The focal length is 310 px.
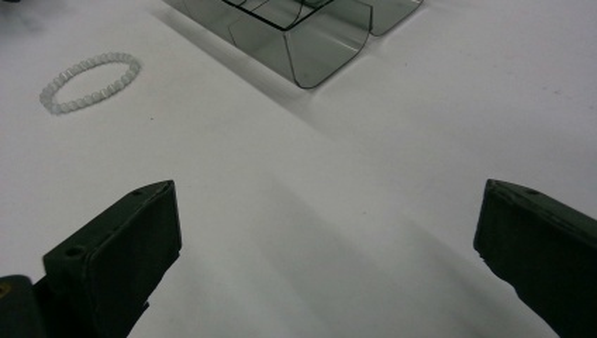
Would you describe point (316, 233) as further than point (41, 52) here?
No

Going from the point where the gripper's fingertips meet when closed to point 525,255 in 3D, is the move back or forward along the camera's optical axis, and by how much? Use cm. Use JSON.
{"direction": "back", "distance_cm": 4.1}

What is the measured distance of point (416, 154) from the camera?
143 millimetres

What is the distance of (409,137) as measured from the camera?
14.9 cm

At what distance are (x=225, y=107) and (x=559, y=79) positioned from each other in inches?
7.01

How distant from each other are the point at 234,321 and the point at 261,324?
0.01 metres

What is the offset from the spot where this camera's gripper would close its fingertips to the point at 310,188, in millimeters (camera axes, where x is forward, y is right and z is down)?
(31, -3, 2)

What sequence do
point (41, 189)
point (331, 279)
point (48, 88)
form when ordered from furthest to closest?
point (48, 88) > point (41, 189) > point (331, 279)

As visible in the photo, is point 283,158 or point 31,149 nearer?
point 283,158

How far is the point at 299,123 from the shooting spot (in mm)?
167

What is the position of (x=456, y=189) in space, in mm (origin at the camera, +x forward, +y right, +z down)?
(130, 68, 9)

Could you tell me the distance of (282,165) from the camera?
152mm

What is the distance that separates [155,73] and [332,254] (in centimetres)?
17.9

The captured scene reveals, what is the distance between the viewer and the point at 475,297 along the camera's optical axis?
10.7cm

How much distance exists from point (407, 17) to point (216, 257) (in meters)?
0.19

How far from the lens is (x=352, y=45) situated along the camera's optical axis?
0.18 meters

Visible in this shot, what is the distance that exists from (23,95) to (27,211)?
122 millimetres

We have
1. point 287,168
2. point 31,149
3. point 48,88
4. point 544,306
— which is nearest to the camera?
point 544,306

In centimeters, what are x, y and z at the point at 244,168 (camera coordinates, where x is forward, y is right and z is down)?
(15.6, -2.7, 0.0)

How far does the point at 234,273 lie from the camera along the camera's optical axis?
126mm

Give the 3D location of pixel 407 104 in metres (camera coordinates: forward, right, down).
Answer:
(0.161, 0.058, -0.034)

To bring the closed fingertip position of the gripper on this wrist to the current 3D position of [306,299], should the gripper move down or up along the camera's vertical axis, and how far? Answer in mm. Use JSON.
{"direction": "down", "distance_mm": 43}

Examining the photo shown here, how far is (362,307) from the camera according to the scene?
0.11 m

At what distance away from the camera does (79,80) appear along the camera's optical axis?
229 millimetres

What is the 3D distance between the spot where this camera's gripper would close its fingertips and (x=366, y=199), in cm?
3.2

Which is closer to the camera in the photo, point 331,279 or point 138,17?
point 331,279

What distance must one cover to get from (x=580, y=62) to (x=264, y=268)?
189 millimetres
